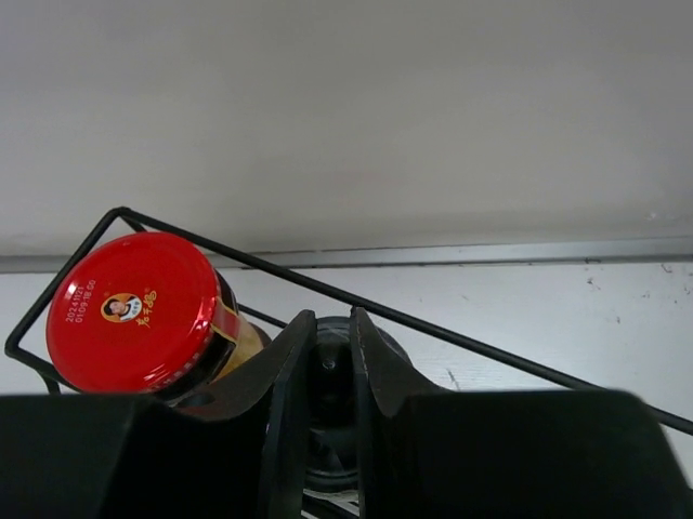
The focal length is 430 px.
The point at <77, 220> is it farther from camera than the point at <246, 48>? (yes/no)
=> Yes
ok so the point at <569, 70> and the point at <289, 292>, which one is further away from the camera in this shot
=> The point at <289, 292>
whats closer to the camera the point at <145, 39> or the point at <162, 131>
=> The point at <145, 39>
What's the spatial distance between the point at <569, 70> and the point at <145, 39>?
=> 27.2 centimeters
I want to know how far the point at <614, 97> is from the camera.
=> 30.2 centimeters
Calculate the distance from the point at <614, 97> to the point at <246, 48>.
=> 25.6 centimeters
